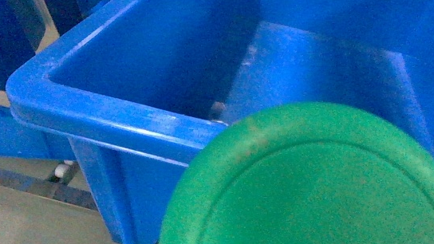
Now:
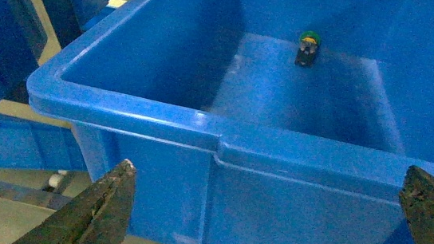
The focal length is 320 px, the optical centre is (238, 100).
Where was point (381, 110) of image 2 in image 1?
[410, 109]
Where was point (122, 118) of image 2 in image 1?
[121, 134]
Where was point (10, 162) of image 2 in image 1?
[16, 151]
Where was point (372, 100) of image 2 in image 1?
[399, 97]
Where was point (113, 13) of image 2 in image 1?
[115, 0]
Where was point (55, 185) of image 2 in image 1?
[61, 175]
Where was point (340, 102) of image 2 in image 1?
[363, 99]
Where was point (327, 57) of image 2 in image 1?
[349, 50]
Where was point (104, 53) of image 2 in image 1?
[104, 47]
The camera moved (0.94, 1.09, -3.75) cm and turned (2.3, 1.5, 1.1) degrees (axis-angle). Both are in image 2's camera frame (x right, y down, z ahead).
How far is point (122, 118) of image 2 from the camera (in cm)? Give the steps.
Match in image 1: (121, 134)
Lens distortion: small
With the camera's turn undone = (121, 134) rotated by (-2.3, -1.5, -1.1) degrees = (112, 150)
Shift in y = 150 - 118 = 32 px
Pixels from centre = 150 - 100 = 50 px
Depth = (focal length * move down - pixels from centre * move ahead) / shift = (320 * 1.09 - 50 * (-3.75)) / 32 = (348.8 - (-187.5)) / 32 = 536.3 / 32 = 16.8 cm
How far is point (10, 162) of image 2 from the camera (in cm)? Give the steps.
Match in image 1: (16, 151)
Lens distortion: small
With the camera's turn undone = (16, 151) rotated by (-2.3, -1.5, -1.1) degrees = (3, 170)
Shift in y = 170 - 162 = 8 px, too small to triangulate
Depth by eye ~ 76.9 cm
